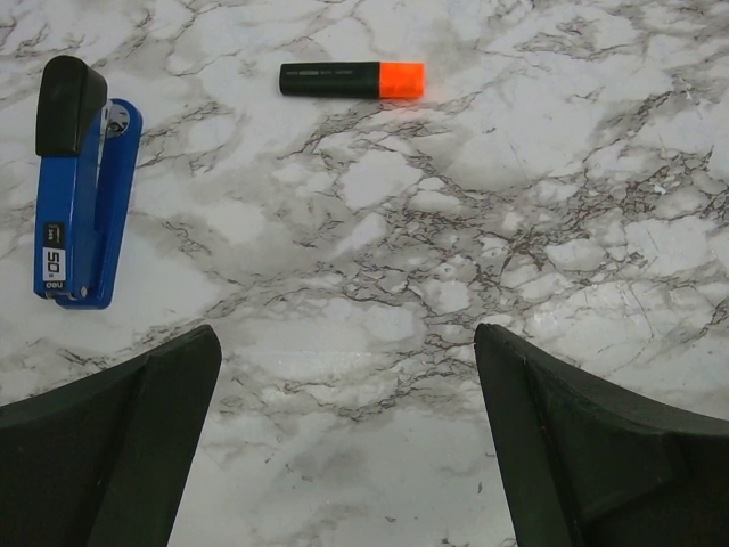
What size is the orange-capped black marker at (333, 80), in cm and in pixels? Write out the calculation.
Real size ~ 10.4 cm
Edge pixels: (279, 80), (424, 80)
Size in the image = 424 - 279 = 145 px
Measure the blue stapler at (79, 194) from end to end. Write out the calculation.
Real size ~ 14.8 cm
Edge pixels: (66, 307), (95, 71)
Size in the image = sqrt((95 - 66)**2 + (307 - 71)**2) = 238 px
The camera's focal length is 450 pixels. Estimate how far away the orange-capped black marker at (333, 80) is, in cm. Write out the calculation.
Depth = focal length * real size / size in the image = 450 * 10.4 / 145 = 32.3 cm
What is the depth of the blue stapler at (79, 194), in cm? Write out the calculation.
Depth = focal length * real size / size in the image = 450 * 14.8 / 238 = 28.0 cm
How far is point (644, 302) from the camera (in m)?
0.293
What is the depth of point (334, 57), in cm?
34.0
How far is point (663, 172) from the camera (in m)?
0.319
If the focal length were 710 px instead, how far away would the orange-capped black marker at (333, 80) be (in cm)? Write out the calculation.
Depth = focal length * real size / size in the image = 710 * 10.4 / 145 = 50.9 cm
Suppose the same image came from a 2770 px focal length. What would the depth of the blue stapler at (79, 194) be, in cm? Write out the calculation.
Depth = focal length * real size / size in the image = 2770 * 14.8 / 238 = 172.3 cm
